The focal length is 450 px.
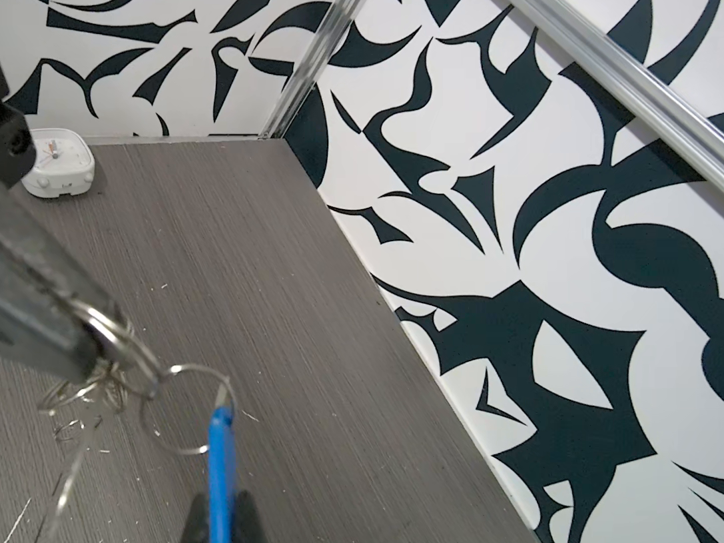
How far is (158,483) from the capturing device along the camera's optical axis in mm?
417

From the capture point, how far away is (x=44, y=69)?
516 mm

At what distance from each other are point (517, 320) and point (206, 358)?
1.445 feet

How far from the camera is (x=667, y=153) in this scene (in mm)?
601

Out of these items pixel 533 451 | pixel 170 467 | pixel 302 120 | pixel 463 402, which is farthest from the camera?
pixel 302 120

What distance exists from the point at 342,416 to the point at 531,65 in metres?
0.487

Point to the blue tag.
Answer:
(219, 456)

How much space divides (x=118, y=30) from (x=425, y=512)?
2.381 feet

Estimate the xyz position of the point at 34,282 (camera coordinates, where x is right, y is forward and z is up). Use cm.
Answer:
(-5.2, 6.0, -0.2)

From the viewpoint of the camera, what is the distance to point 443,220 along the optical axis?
2.492 ft

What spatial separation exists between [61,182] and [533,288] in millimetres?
642

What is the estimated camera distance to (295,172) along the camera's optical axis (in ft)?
2.804

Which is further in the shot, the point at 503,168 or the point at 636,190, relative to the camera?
the point at 503,168

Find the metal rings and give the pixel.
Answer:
[130, 348]

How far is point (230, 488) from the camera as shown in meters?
0.083

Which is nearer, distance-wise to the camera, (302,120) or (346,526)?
(346,526)

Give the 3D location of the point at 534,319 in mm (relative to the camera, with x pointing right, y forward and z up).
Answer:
(216, 709, -61)

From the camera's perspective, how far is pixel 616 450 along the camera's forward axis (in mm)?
680

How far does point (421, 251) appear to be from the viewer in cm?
78.9
